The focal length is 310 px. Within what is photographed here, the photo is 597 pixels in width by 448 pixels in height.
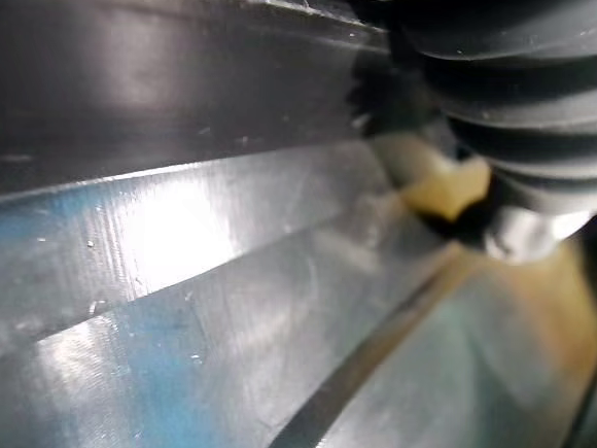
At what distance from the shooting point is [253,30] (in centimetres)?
6.3

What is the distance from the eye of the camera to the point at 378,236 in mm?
104

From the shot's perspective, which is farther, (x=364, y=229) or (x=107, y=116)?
(x=364, y=229)

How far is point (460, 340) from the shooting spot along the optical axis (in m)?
0.113

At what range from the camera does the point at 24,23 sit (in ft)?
0.154

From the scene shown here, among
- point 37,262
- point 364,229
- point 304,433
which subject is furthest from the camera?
point 364,229

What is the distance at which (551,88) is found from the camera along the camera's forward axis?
5.7cm

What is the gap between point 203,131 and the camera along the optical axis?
7.0 centimetres

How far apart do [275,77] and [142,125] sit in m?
0.030

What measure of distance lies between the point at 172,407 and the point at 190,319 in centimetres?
1.6

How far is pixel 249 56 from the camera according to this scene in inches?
2.59

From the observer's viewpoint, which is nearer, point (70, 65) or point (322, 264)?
point (70, 65)

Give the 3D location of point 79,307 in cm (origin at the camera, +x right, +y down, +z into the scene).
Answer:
(-3.6, 1.4, 5.4)

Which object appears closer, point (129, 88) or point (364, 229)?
point (129, 88)

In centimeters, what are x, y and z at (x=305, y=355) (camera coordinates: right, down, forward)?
(0.2, 3.3, 7.8)

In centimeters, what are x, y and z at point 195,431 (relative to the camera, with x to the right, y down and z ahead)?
(-1.9, 3.9, 6.1)

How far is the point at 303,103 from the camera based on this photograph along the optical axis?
81 millimetres

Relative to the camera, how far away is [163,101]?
6.3cm

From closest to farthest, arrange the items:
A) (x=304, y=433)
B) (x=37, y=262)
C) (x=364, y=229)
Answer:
(x=37, y=262) → (x=304, y=433) → (x=364, y=229)

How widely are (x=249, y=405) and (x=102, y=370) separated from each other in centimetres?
2.9

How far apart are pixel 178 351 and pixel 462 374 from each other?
0.319 feet

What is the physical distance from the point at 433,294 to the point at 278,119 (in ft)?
0.271
